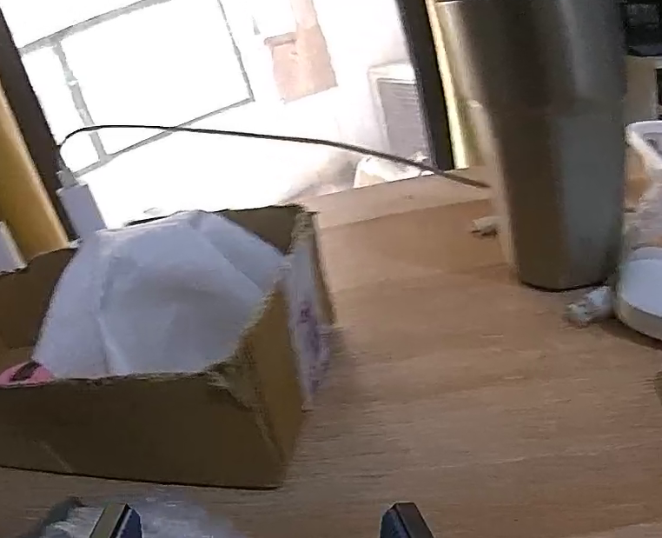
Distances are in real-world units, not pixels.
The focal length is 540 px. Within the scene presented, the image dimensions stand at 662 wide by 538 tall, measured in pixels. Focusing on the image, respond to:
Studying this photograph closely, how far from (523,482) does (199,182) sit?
2.221 metres

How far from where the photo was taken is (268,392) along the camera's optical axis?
0.602 ft

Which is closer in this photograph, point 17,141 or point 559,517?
point 559,517

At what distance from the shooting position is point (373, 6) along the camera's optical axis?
1.573 m

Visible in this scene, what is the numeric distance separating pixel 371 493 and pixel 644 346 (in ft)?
0.471

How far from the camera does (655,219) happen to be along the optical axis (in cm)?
23.9

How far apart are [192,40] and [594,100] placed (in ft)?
7.095

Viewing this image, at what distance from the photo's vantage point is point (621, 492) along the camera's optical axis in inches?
6.18

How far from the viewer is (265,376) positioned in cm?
18.2

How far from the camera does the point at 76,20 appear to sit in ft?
5.896

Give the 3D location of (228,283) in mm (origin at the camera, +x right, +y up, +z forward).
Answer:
(-46, -6, 239)

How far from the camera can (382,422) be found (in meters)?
0.216

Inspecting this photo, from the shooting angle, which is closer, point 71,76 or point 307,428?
point 307,428

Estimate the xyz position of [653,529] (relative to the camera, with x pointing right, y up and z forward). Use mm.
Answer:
(112, -79, 140)

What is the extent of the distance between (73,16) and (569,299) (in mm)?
2143

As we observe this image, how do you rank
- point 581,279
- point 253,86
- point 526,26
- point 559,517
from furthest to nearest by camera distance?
point 253,86
point 581,279
point 526,26
point 559,517

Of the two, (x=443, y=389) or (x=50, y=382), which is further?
(x=443, y=389)

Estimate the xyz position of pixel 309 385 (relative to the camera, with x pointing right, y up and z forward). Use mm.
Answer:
(-9, -52, 236)

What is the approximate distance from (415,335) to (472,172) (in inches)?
8.96

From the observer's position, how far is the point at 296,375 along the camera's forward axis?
21.7cm

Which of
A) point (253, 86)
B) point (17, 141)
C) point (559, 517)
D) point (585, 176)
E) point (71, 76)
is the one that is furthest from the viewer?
point (253, 86)

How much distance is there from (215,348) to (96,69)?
2.137 metres

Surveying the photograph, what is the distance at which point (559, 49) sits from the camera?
201 millimetres
